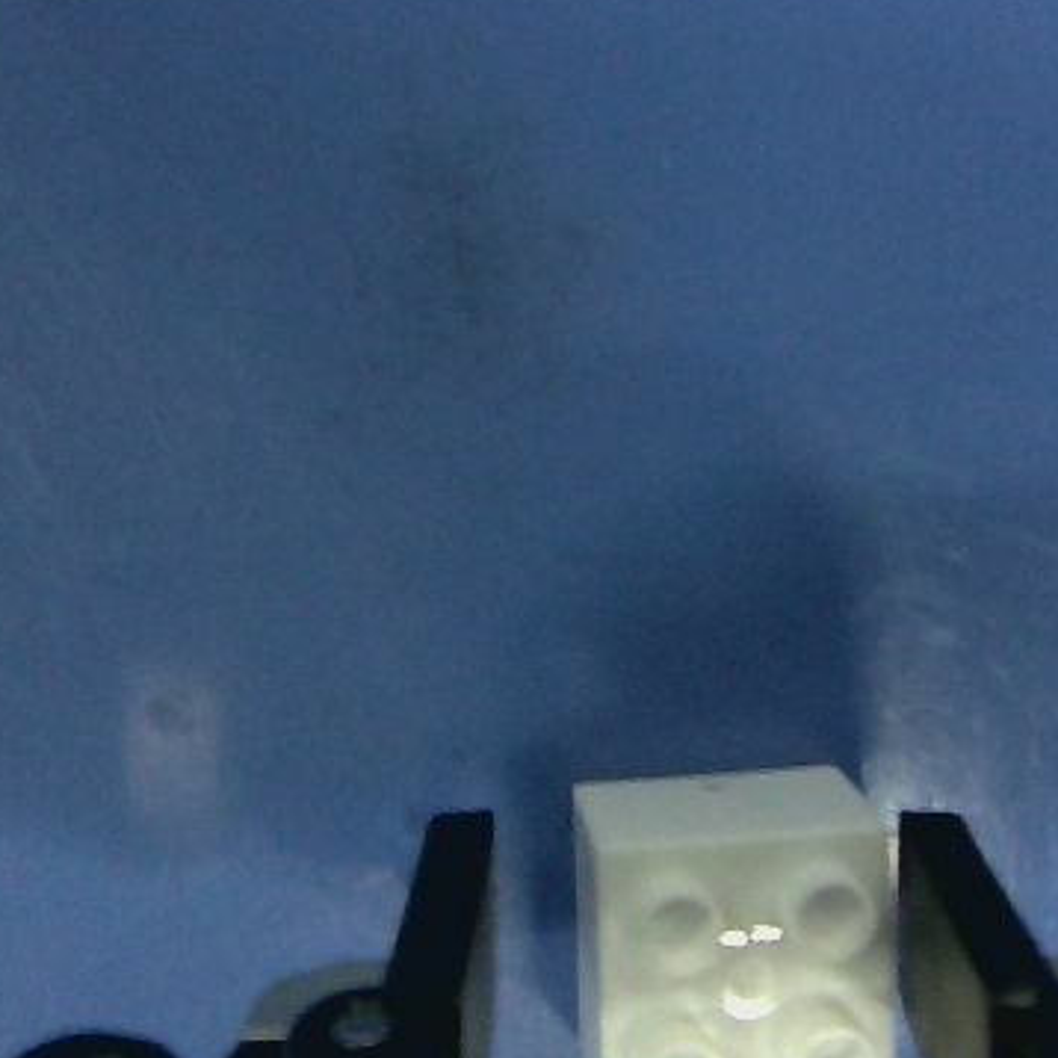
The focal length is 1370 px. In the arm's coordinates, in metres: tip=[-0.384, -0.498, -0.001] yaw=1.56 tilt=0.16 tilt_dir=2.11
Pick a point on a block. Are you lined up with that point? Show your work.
Block: pixel (734, 896)
Spot straight below the gripper: (708, 878)
Offset right in the image ~ -0.001 m
Offset up in the image ~ 0.004 m
Image right, in the arm's axes = (cos(yaw), sin(yaw)) = (cos(1.56), sin(1.56)) = (0.011, 1.000)
Image up, in the arm's axes = (-sin(yaw), cos(yaw)) = (-1.000, 0.011)
Move = offset right * image right + offset up * image up = -0.001 * (0.011, 1.000) + 0.004 * (-1.000, 0.011) = (-0.004, -0.001) m
Goal = tip + move = (-0.384, -0.498) + (-0.004, -0.001) = (-0.388, -0.499) m
Length of the move = sqrt((-0.004)**2 + (-0.001)**2) = 0.004 m
Lined up (within 0.02 m)? 0.004 < 0.02, so yes
